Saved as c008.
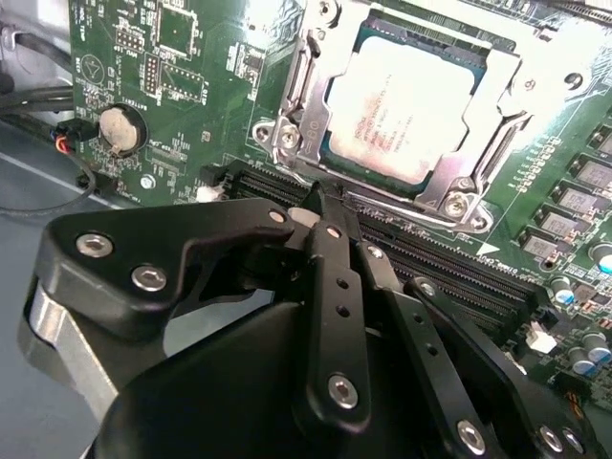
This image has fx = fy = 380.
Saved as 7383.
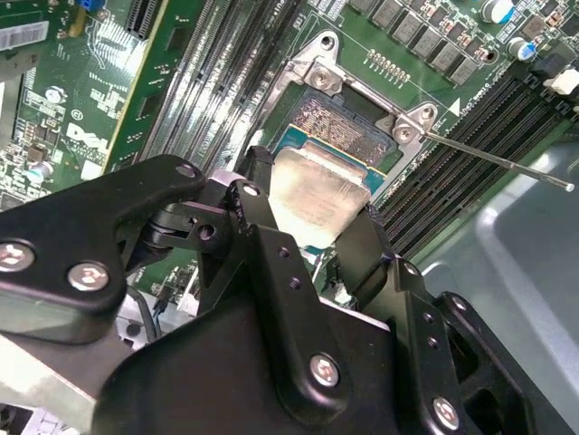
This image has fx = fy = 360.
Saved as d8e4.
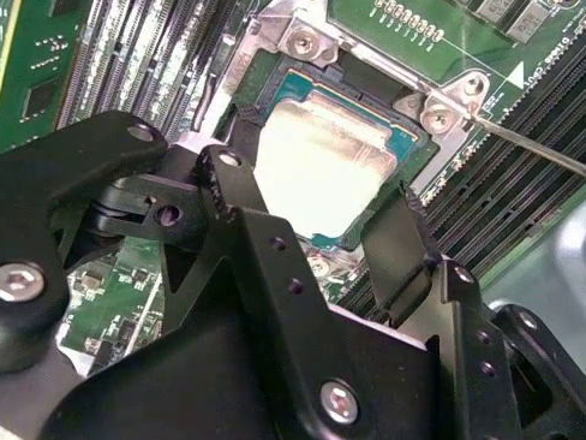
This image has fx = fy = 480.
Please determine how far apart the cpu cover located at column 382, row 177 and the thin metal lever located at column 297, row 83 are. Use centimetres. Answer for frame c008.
Somewhere around 4.7 centimetres.

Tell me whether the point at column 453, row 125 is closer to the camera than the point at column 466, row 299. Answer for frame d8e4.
no

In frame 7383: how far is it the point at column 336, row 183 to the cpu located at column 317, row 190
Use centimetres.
Best guess: 0.8 centimetres.

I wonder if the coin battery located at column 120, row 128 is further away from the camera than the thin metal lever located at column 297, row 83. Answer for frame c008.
yes

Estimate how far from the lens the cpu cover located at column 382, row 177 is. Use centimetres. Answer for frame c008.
I'd say 14.5 centimetres.

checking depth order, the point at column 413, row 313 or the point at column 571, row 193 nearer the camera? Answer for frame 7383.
the point at column 413, row 313

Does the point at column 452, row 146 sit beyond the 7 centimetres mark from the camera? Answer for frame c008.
yes

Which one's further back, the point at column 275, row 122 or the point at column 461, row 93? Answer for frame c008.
Probably the point at column 275, row 122.

